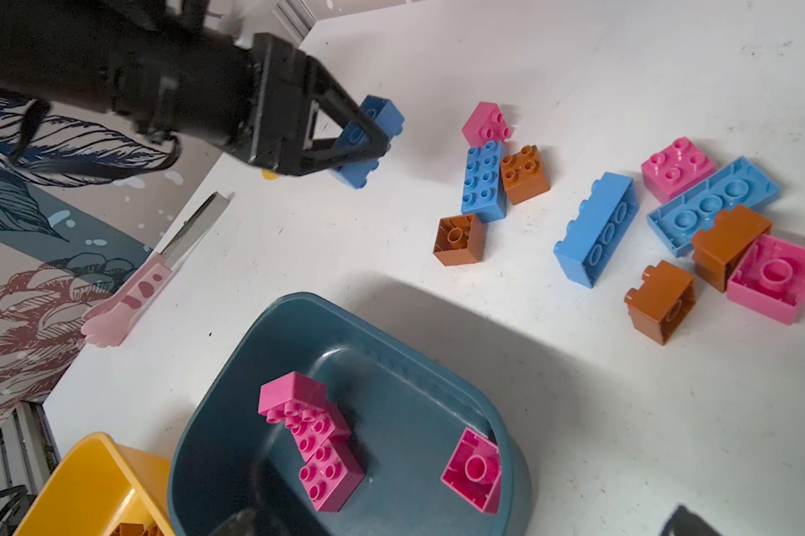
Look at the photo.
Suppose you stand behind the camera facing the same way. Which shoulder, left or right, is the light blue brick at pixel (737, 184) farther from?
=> left
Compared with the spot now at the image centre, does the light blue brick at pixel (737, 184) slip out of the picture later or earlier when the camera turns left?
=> earlier
